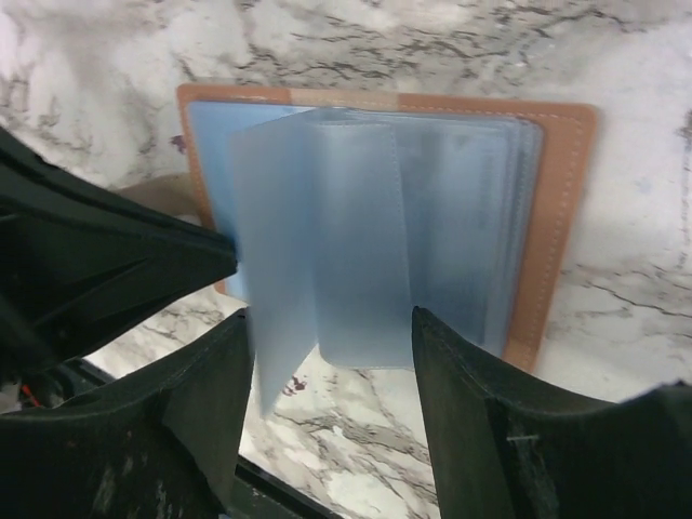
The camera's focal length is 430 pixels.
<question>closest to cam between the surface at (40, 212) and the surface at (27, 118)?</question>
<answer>The surface at (40, 212).</answer>
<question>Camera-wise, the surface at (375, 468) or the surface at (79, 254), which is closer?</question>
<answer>The surface at (79, 254).</answer>
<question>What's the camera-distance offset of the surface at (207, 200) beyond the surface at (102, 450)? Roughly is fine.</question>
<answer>0.14 m.</answer>
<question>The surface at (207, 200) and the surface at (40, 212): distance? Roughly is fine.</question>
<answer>0.07 m.</answer>
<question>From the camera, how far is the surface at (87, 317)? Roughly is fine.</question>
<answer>0.17 m.</answer>
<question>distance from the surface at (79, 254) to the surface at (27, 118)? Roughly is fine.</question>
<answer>0.17 m.</answer>
